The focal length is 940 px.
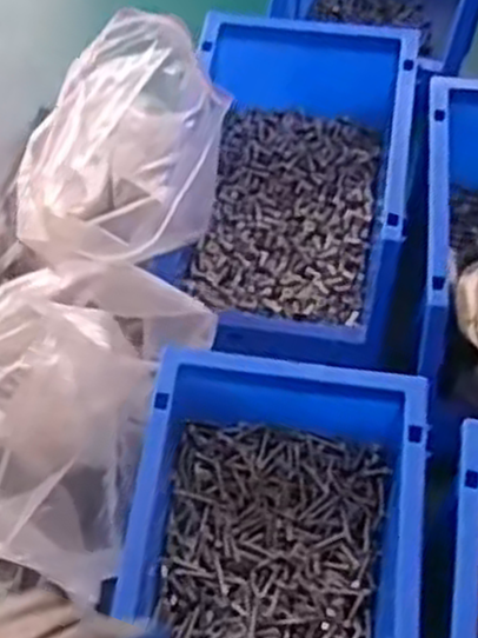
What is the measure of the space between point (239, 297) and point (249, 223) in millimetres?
65

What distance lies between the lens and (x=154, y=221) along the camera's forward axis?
0.59m

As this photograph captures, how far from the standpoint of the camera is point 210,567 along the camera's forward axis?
22.25 inches

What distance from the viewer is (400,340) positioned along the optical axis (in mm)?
644

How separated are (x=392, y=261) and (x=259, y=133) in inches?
7.62

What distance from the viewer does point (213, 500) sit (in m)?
0.58

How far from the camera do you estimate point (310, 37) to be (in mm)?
727

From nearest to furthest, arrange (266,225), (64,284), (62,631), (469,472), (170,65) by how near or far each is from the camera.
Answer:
(62,631), (469,472), (64,284), (170,65), (266,225)

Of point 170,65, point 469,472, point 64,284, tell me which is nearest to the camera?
point 469,472

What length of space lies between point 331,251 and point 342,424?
153 millimetres

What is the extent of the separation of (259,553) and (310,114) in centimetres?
36.1

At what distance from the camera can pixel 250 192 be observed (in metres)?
0.74

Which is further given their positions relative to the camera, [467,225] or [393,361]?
[467,225]

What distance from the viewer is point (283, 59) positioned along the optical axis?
0.74 metres

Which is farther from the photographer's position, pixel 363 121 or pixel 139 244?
pixel 363 121

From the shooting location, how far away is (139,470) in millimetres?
528

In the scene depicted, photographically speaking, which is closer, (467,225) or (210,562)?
(210,562)

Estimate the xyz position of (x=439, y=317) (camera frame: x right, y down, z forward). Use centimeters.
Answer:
(12.2, -0.1, 58.5)

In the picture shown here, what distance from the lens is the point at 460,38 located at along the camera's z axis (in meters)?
0.75

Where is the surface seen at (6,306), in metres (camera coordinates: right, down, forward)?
(-0.147, -0.008, 0.586)

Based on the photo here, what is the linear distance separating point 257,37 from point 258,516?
370 millimetres

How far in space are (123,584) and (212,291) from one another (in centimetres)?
26.1

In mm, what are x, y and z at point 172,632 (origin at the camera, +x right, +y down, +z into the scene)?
(-39, 183, 547)
